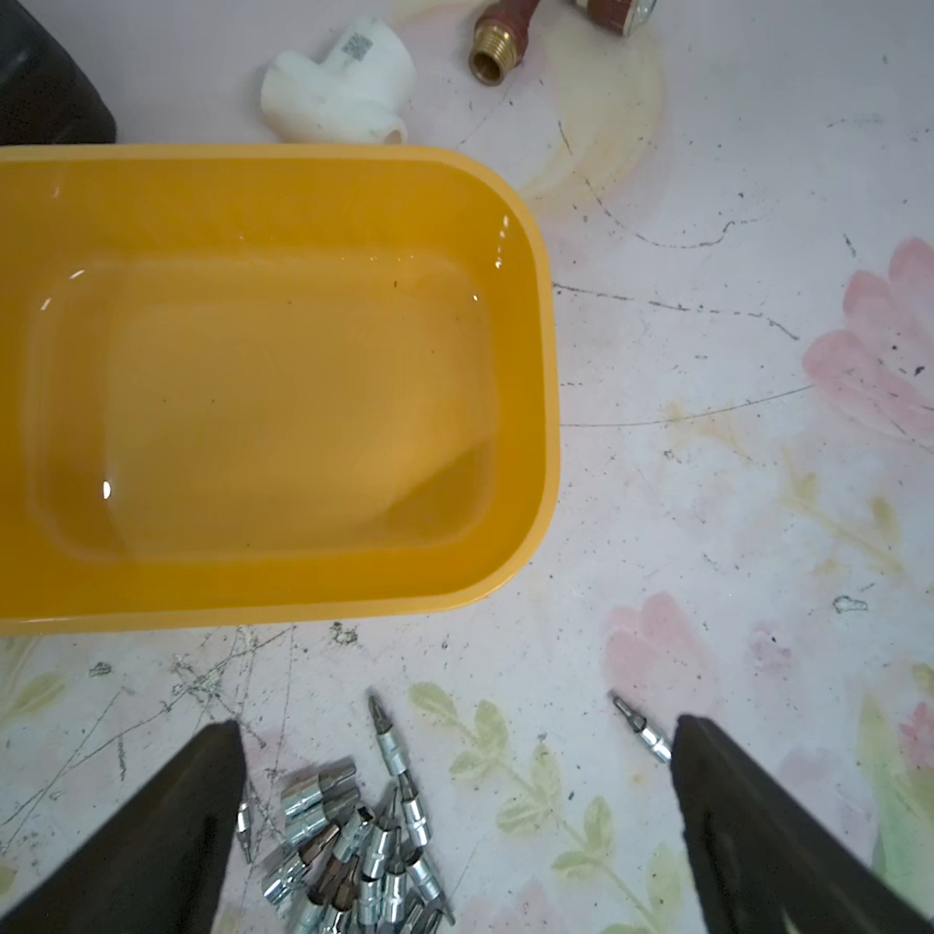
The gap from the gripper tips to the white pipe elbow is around 253 millimetres.
